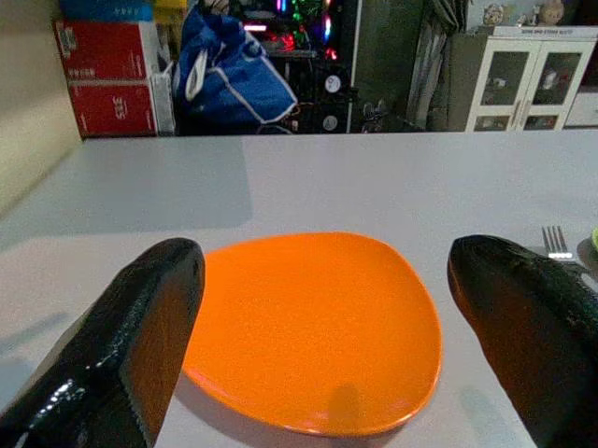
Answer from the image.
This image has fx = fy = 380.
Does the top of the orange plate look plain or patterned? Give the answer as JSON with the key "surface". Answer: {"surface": "plain"}
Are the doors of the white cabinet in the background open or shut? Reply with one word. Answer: Shut
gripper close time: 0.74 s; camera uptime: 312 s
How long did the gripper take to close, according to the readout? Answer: The gripper took 0.74 s to close.
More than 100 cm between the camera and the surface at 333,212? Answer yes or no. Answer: No.
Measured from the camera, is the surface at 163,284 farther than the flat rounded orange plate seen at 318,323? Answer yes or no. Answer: No.
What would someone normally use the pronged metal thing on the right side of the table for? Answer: Picking up and eating food
